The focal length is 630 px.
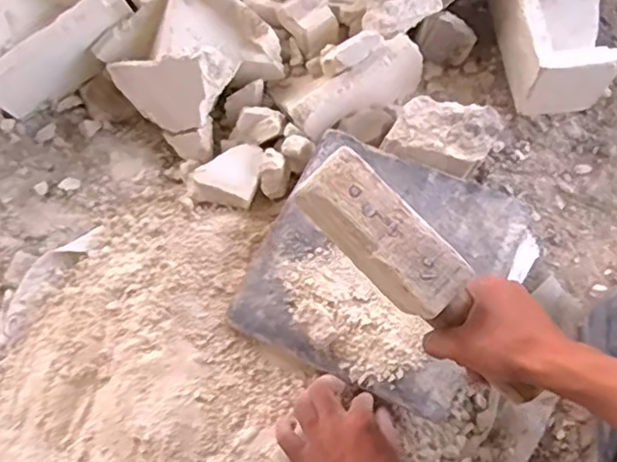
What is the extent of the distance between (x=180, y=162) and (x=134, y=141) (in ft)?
0.234

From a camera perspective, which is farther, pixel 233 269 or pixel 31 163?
pixel 31 163

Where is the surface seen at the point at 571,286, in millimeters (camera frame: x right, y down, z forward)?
(297, 62, 685)

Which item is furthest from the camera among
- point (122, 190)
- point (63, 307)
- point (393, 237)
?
point (122, 190)

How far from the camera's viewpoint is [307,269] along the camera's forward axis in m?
0.647

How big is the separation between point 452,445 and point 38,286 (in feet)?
1.556

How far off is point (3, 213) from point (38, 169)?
0.218 ft

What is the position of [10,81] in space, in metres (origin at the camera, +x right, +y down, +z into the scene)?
(-0.351, -0.176, 0.774)

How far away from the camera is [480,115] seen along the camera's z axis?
0.671 m

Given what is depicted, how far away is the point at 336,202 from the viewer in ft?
1.473

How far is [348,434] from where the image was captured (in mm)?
526

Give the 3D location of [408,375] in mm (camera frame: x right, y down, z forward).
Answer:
(97, 141, 596)

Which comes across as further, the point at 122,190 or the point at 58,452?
the point at 122,190

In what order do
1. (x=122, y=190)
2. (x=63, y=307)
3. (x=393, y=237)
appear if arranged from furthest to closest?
(x=122, y=190) > (x=63, y=307) > (x=393, y=237)

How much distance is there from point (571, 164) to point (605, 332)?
0.232 meters

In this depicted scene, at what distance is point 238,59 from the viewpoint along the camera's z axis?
0.738m

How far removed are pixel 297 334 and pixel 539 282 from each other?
0.282 metres

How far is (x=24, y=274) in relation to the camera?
721 mm

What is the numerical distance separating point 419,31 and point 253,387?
47.2 cm

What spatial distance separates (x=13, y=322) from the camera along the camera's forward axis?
2.287 ft

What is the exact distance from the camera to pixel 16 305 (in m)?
0.705

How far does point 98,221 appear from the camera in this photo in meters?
0.748
